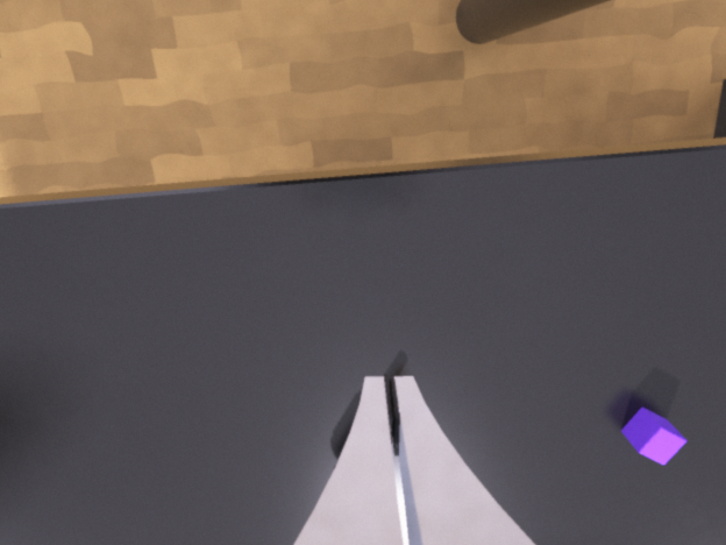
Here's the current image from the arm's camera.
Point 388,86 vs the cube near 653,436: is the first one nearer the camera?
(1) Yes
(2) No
(2) No
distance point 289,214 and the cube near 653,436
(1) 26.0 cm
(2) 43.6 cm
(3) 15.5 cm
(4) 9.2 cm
(1) 26.0 cm
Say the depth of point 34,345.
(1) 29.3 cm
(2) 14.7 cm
(1) 29.3 cm
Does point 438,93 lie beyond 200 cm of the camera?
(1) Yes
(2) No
(2) No
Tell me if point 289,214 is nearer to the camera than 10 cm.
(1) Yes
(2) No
(2) No
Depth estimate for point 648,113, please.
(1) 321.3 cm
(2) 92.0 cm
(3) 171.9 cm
(2) 92.0 cm
